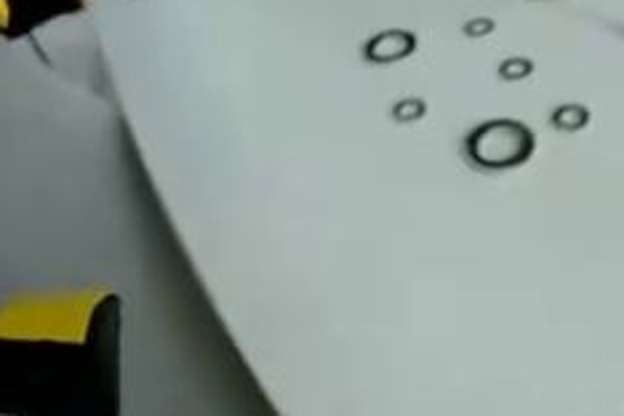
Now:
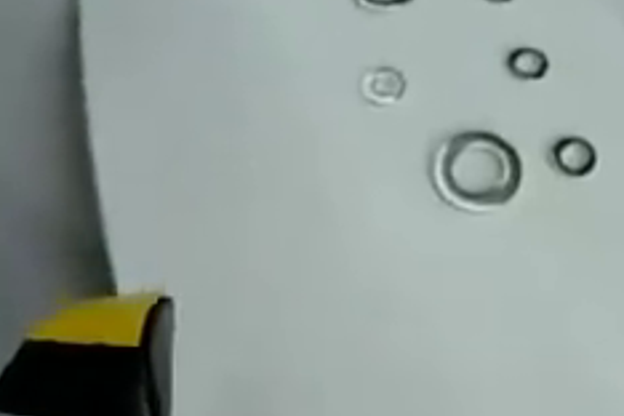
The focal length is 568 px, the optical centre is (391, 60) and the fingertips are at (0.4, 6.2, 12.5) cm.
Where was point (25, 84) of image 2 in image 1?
[93, 179]
